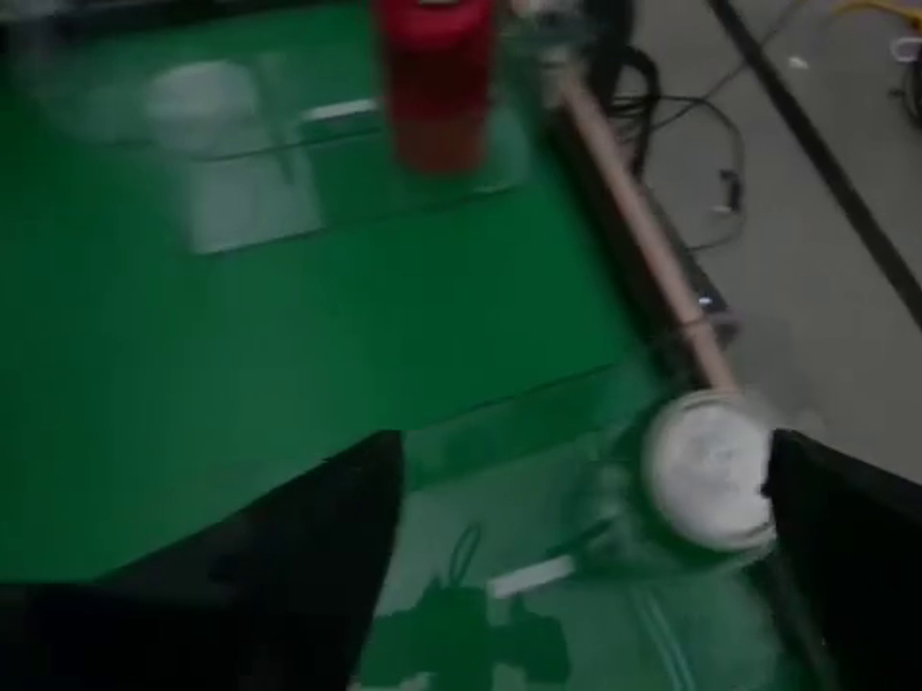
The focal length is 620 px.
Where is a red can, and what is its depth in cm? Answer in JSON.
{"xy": [435, 31], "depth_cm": 28.9}
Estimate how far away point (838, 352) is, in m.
1.242
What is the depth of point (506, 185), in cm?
39.9
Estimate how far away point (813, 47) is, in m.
1.584
